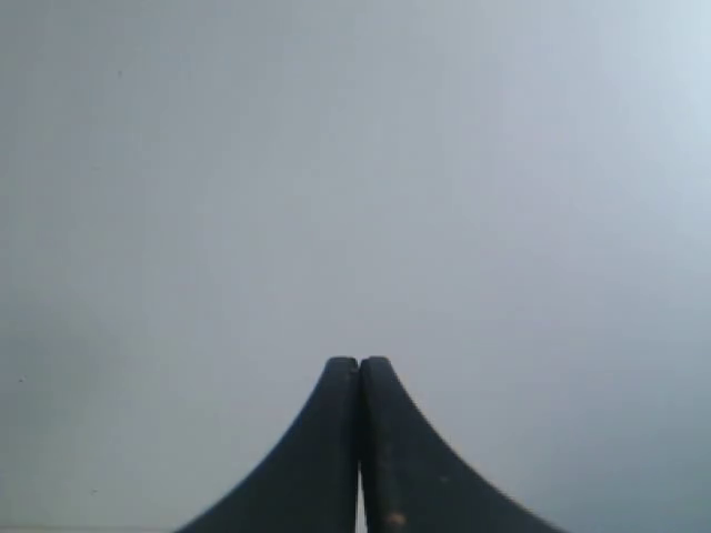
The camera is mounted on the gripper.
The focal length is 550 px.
In this image, the depth of the spot at column 211, row 37 is roughly 614 millimeters.
A straight line from the spot at column 139, row 502 to the spot at column 288, row 108 would be 495 millimeters long.
The distance from the camera to the spot at column 139, row 502 is 652 millimeters.
The Euclidean distance from the spot at column 407, row 221 to the spot at column 412, row 142 measures 95 millimeters.
Along the camera's viewing axis, the spot at column 412, row 142 is 654 millimeters out.
In this image, the depth of the spot at column 288, row 108 is roughly 634 millimeters.
